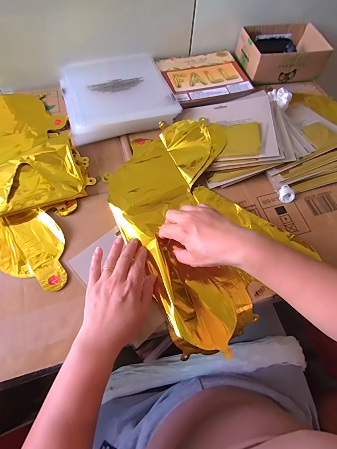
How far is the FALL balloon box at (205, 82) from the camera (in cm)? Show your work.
Edges: (155, 62), (253, 88)
Actual span ≈ 24.8 cm
Span in pixels = √((253 − 155)² + (88 − 62)²) = 101 px
Focal length ≈ 250 px
Depth = focal length × actual span ÷ span in pixels = 250 × 24.8 ÷ 101 = 61.4 cm
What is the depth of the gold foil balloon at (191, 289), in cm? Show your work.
Edges: (131, 155), (256, 320)
Actual span ≈ 35.4 cm
Span in pixels = √((256 − 131)² + (320 − 155)²) = 207 px
Depth = focal length × actual span ÷ span in pixels = 250 × 35.4 ÷ 207 = 42.8 cm
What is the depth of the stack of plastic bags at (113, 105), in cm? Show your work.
Edges: (66, 110), (170, 87)
Actual span ≈ 23.3 cm
Span in pixels = √((170 − 66)² + (110 − 87)²) = 107 px
Depth = focal length × actual span ÷ span in pixels = 250 × 23.3 ÷ 107 = 54.4 cm
